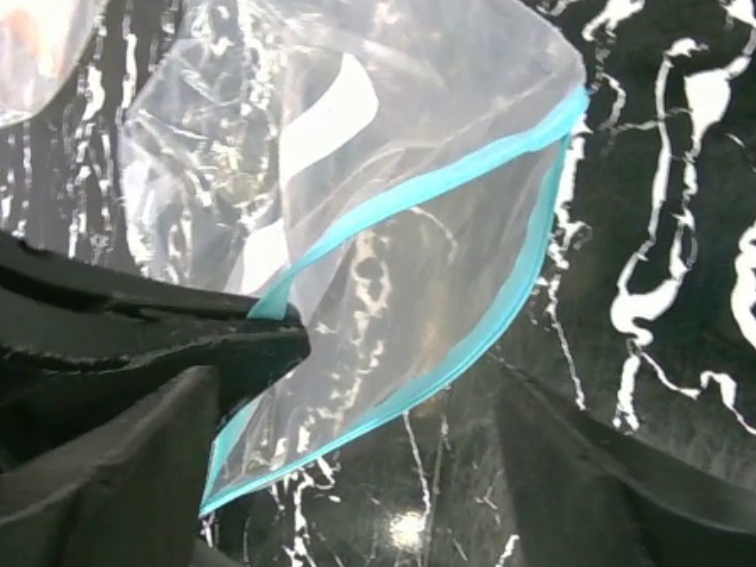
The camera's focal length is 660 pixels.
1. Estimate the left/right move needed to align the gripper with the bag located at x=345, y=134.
Left 6 mm.
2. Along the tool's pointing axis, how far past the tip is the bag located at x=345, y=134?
193 mm.
